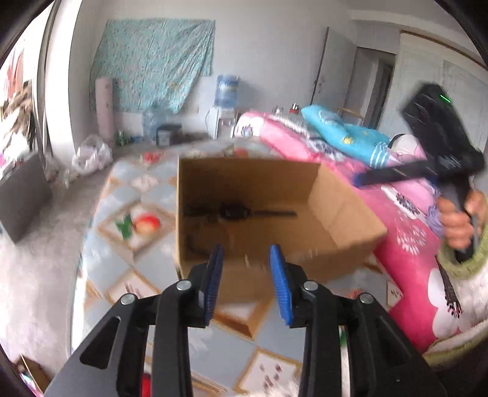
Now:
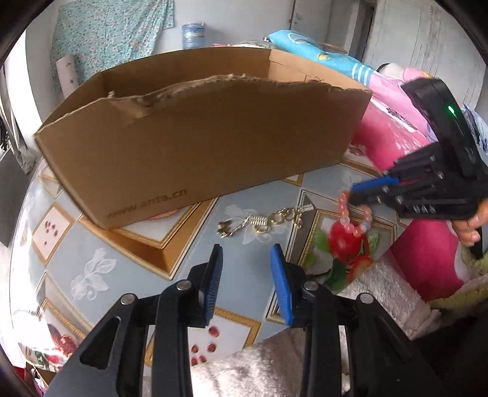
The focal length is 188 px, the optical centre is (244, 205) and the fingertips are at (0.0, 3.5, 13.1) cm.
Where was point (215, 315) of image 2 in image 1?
[278, 358]
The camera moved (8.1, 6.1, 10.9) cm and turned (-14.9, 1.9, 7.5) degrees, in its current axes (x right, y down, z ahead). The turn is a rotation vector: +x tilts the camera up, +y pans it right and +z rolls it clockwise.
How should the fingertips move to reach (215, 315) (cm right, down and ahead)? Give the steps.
Same point in image 1: (278, 358)
Lens distortion: too large to triangulate
Depth by eye ≈ 11.8 cm
Right of the camera ≈ -2.1 cm
Down from the camera ≈ 7.9 cm
From the fingertips = (right, down, depth) - fingertips = (-2.1, 7.9, 11.8) - (0.0, 3.5, 13.1) = (-2.1, 4.4, -1.3) cm
Between the fingers? no
